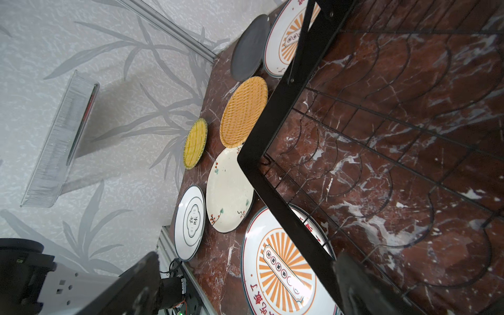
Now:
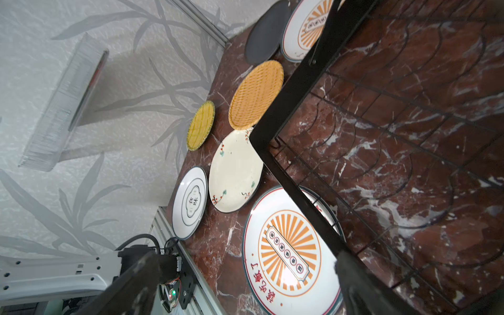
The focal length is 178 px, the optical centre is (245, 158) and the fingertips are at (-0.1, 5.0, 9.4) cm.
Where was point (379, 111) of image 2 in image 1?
[360, 124]
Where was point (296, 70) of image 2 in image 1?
[277, 88]
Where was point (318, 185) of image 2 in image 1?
[308, 201]
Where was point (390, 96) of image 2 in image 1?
[367, 111]
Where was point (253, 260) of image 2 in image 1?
[252, 281]
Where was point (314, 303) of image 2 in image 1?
out of view
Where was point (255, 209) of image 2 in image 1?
[251, 228]
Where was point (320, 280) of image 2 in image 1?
[316, 301]
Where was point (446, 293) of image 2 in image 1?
[438, 312]
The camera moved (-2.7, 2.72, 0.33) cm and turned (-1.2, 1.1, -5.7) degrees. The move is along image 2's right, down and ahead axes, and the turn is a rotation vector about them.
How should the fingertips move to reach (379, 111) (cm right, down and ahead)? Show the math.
In image 1: (360, 124)
Lens distortion: small
With the camera's turn undone = (360, 124) rotated by (1.2, -1.1, 5.7) degrees = (359, 132)
Shift in y = 132 - 111 = 21 px
Pixels from centre = 132 - 158 = -26 px
Depth = (focal length × move down - pixels from centre × move ahead) / shift = (178 × 2.72 - (-26) × 0.33) / 21 = (484.16 - (-8.58)) / 21 = 492.74 / 21 = 23.5 cm
Right of the camera ≈ 17.8 cm
Down from the camera ≈ -5.8 cm
From the fingertips = (right, down, depth) - fingertips = (17.8, -5.8, 23.5) - (-0.1, 5.0, 9.4) = (17.9, -10.8, 14.1) cm
Would closing now pinch that exact spot? no
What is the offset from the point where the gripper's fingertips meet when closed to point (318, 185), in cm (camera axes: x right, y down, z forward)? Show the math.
In image 1: (308, 201)
Lens distortion: small
With the camera's turn undone = (308, 201) rotated by (1.2, -1.1, 5.7) degrees = (300, 203)
Shift in x = 300 - 318 = -18 px
Pixels from centre = 300 - 245 = 55 px
Depth = (focal length × move right - pixels from centre × move ahead) / shift = (178 × (-2.7) - 55 × 0.33) / (-18) = (-480.6 - 18.15) / (-18) = -498.75 / (-18) = 27.7 cm
Right of the camera ≈ 11.4 cm
Down from the camera ≈ 3.9 cm
From the fingertips = (right, down, depth) - fingertips = (11.4, 3.9, 27.7) - (-0.1, 5.0, 9.4) = (11.5, -1.1, 18.3) cm
Would closing now pinch that exact spot? no
